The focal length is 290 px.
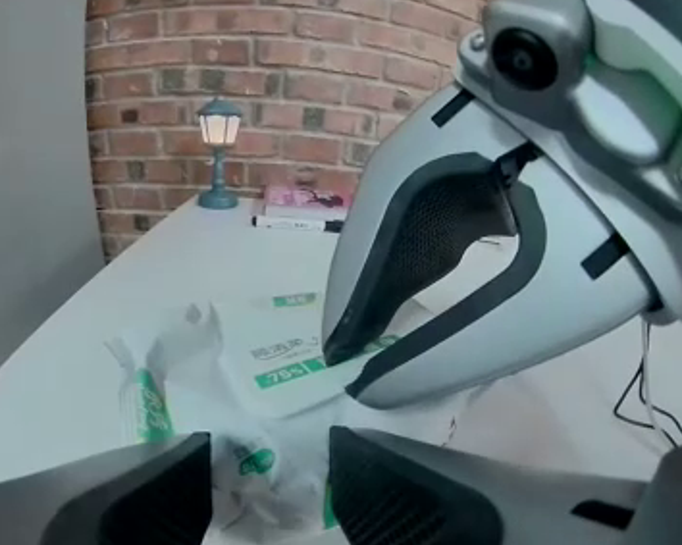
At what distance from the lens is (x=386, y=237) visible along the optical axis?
0.11 metres

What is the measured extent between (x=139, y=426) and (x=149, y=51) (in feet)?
2.10

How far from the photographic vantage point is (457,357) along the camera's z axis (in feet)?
0.28

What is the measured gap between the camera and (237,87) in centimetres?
48.0

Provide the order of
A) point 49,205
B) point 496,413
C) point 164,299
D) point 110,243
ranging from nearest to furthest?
point 496,413, point 164,299, point 49,205, point 110,243

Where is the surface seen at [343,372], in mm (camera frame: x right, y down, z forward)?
(2, 42, 121)

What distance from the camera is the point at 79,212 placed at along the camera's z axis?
0.39 m

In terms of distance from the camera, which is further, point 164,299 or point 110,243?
point 110,243

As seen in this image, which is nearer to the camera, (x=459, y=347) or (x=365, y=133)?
(x=459, y=347)

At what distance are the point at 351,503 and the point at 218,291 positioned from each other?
20.5 cm

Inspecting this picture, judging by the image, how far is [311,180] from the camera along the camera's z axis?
1.940 feet

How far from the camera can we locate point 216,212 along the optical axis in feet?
1.45

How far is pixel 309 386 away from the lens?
0.386ft

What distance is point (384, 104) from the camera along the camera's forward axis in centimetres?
55.6

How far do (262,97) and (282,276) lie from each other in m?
0.41

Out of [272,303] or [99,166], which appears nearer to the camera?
[272,303]

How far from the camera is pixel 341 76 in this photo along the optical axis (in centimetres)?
51.5

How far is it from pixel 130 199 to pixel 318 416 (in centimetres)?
63.6

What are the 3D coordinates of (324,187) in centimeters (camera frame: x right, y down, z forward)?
(-3.1, -17.8, 60.5)

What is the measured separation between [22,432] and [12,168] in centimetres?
37.1

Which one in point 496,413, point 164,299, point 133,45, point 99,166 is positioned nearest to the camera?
point 496,413

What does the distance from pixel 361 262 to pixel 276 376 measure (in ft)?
0.20

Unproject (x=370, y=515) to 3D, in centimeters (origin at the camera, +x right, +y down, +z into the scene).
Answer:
(1.1, 6.4, 6.5)
